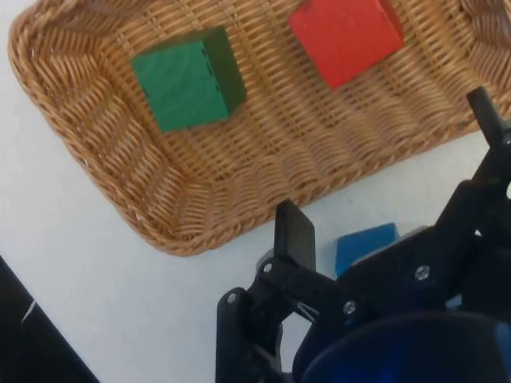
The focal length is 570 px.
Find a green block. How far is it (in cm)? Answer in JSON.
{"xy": [190, 78], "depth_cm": 35.4}
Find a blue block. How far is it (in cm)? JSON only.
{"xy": [354, 246], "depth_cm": 45.8}
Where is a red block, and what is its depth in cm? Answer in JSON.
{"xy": [345, 35], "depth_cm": 32.6}
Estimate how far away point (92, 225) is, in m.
0.51
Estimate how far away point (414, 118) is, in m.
0.38
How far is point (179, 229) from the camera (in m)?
0.43
